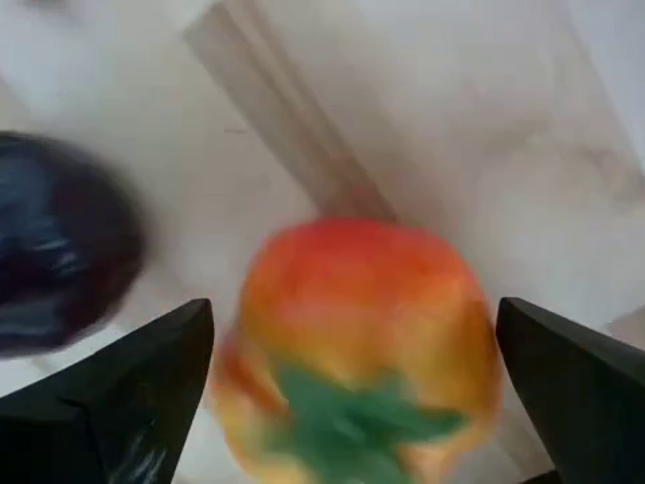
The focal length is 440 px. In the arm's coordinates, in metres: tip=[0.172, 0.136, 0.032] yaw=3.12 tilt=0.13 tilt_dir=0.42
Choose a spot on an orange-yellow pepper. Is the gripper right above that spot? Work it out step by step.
Orange-yellow pepper: at (359, 342)
Spot straight below the gripper: (357, 317)
Offset right in the picture ≈ 0.000 m
Offset up in the picture ≈ 0.000 m
Picture right, in the arm's axes = (cos(yaw), sin(yaw)) = (cos(3.12), sin(3.12)) = (-1.000, 0.022)
Picture up, in the arm's axes = (-sin(yaw), cos(yaw)) = (-0.022, -1.000)
Move = offset right * picture right + offset up * picture up = 0.000 * (-1.000, 0.022) + 0.000 * (-0.022, -1.000) = (0.000, 0.000) m
New position = tip + move = (0.172, 0.136) + (0.000, 0.000) = (0.172, 0.136) m
Distance to move = sqrt(0.000^2 + 0.000^2) = 0.000 m
Lined up (within 0.02 m)? 0.000 < 0.02, so yes
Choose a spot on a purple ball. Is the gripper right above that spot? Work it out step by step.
Purple ball: at (2, 235)
Spot straight below the gripper: (357, 317)
Offset right in the picture ≈ -0.080 m
Offset up in the picture ≈ 0.022 m
Picture right, in the arm's axes = (cos(yaw), sin(yaw)) = (cos(3.12), sin(3.12)) = (-1.000, 0.022)
Picture up, in the arm's axes = (-sin(yaw), cos(yaw)) = (-0.022, -1.000)
Move = offset right * picture right + offset up * picture up = -0.080 * (-1.000, 0.022) + 0.022 * (-0.022, -1.000) = (0.080, -0.024) m
New position = tip + move = (0.172, 0.136) + (0.080, -0.024) = (0.252, 0.112) m
Distance to move = sqrt(0.080^2 + (-0.024)^2) = 0.084 m
Lined up (within 0.02 m)? 0.084 >= 0.02, so no
